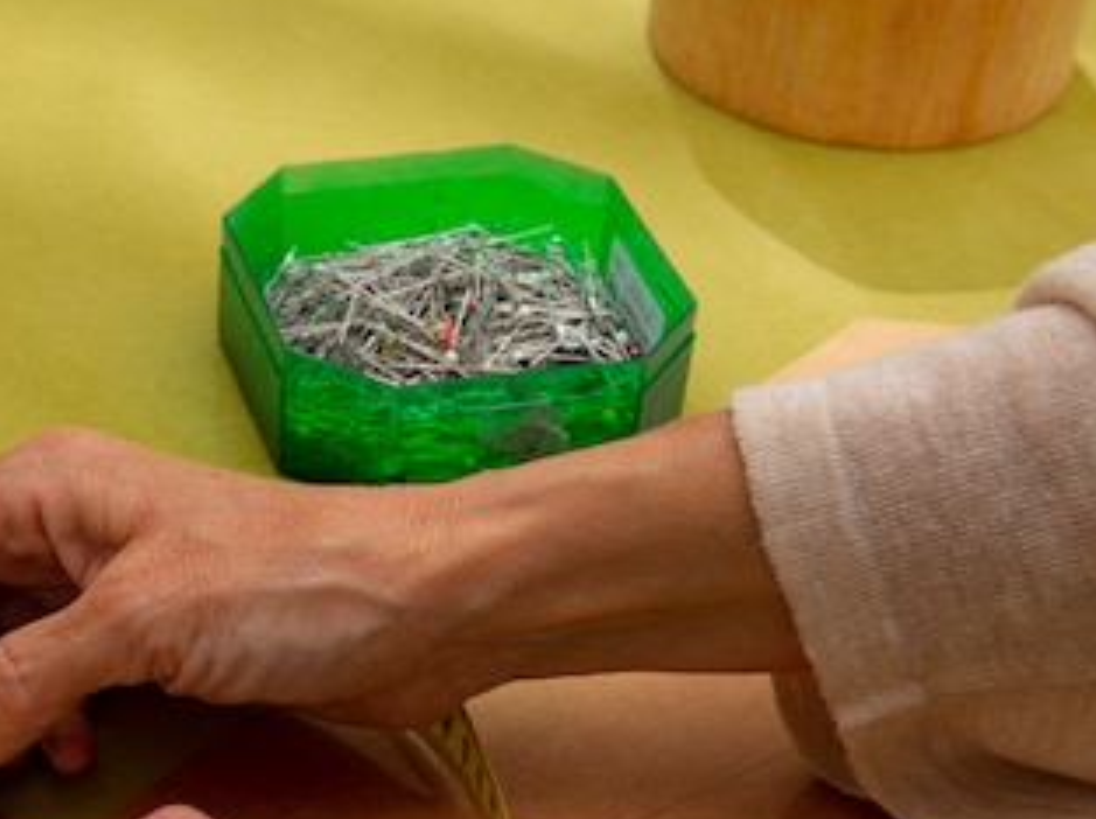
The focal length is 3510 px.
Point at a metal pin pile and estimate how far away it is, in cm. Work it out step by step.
Position in the image: (449, 309)
Endpoints: (267, 302), (621, 316)
Apparent size = sqrt((621 - 267)**2 + (316 - 302)**2) = 354 px
True size ~ 8.3 cm
Distance = focal length * true size / apparent size = 3510 * 8.3 / 354 = 82.3 cm
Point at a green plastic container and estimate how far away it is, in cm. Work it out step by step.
Position in the image: (453, 407)
Endpoints: (218, 316), (695, 316)
Apparent size = 695 - 218 = 477 px
True size ~ 10.9 cm
Distance = focal length * true size / apparent size = 3510 * 10.9 / 477 = 80.2 cm
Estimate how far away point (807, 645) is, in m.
0.688
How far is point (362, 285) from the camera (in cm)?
82.7
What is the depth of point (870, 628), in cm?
68.4
